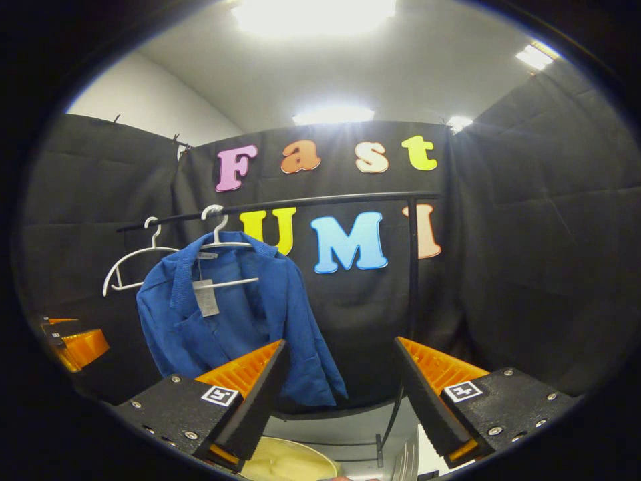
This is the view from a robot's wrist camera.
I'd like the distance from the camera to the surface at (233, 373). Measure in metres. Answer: Close to 0.089 metres.
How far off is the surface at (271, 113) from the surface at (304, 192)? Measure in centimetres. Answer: Estimated: 224.3 centimetres.
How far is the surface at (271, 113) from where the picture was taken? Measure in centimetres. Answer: It's about 241.4 centimetres away.
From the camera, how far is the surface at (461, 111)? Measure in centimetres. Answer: 192.8 centimetres, roughly.
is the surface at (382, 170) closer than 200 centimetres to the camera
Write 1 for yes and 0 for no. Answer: 1
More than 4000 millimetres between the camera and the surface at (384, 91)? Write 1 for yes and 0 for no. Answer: 0
